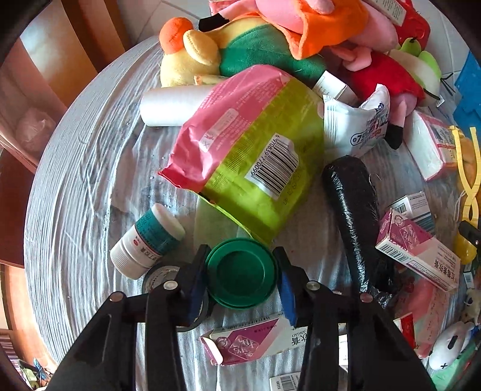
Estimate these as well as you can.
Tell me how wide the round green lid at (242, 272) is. Around 0.038 meters.
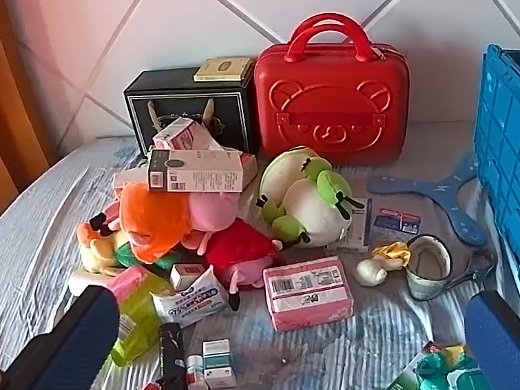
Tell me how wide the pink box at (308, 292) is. Around 0.122 meters.
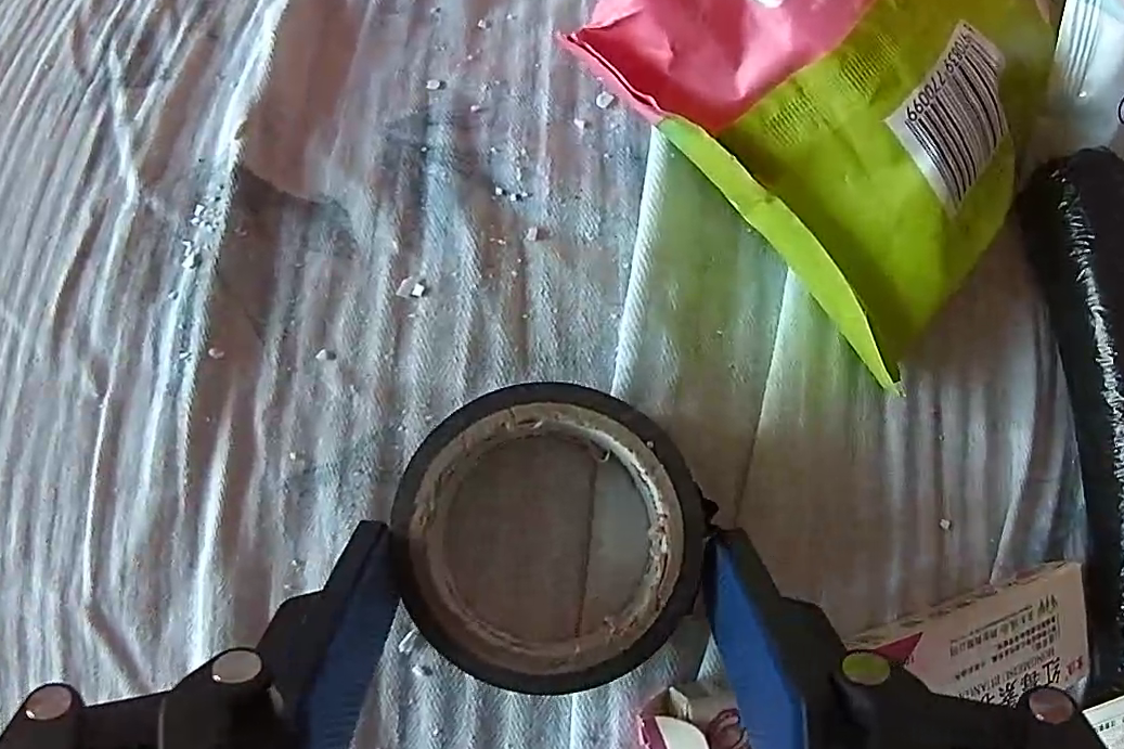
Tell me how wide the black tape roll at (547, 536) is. Around 0.056 meters.
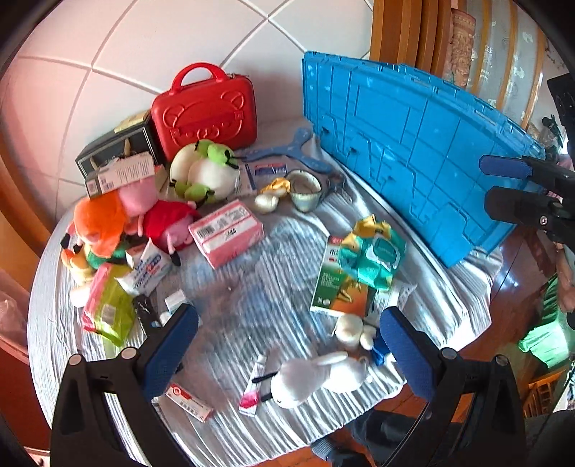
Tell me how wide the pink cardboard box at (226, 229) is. Around 0.118 meters.
